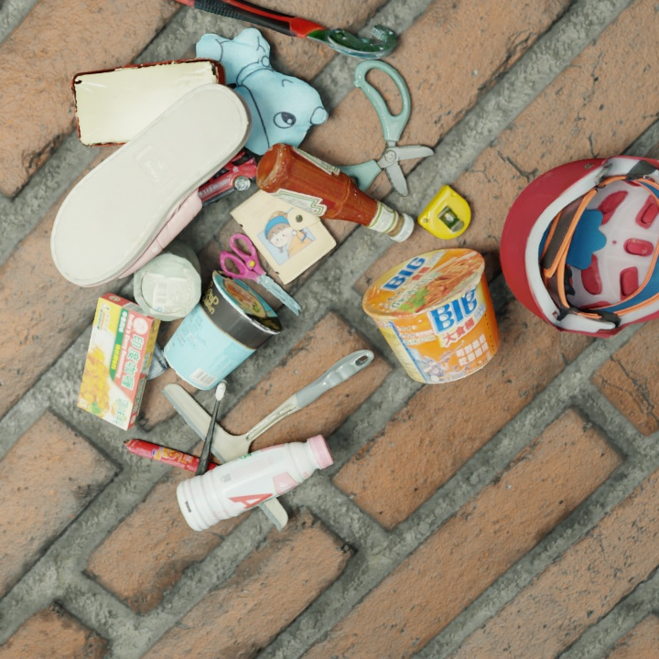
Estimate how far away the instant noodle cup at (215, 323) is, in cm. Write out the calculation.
Edge pixels: (176, 373), (257, 293)
Physical size ~ 14.0 cm
Size in pixels = sqrt((257 - 176)**2 + (373 - 293)**2) = 114 px
Focal length ~ 840 px
Distance from the camera = focal length * physical size / size in pixels = 840 * 14.0 / 114 = 103.2 cm
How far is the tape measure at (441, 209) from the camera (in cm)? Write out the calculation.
Edge pixels: (462, 196), (432, 235)
Physical size ~ 6.0 cm
Size in pixels = sqrt((462 - 432)**2 + (235 - 196)**2) = 49 px
Distance from the camera = focal length * physical size / size in pixels = 840 * 6.0 / 49 = 102.9 cm
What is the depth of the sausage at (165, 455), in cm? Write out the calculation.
Edge pixels: (124, 443), (197, 465)
Physical size ~ 10.1 cm
Size in pixels = sqrt((197 - 124)**2 + (465 - 443)**2) = 76 px
Distance from the camera = focal length * physical size / size in pixels = 840 * 10.1 / 76 = 111.6 cm
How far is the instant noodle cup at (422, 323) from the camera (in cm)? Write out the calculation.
Edge pixels: (362, 306), (493, 307)
Physical size ~ 15.8 cm
Size in pixels = sqrt((493 - 362)**2 + (307 - 306)**2) = 131 px
Distance from the camera = focal length * physical size / size in pixels = 840 * 15.8 / 131 = 101.3 cm
